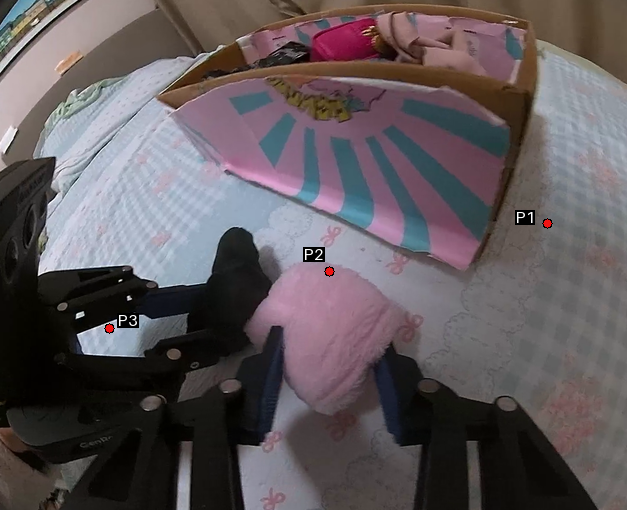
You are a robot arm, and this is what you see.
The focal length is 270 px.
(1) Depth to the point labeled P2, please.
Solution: Looks like 4.4 in.
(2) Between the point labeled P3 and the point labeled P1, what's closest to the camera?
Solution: Pretty sure it's the point labeled P1.
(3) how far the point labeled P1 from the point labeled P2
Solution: I'd say 5.0 in.
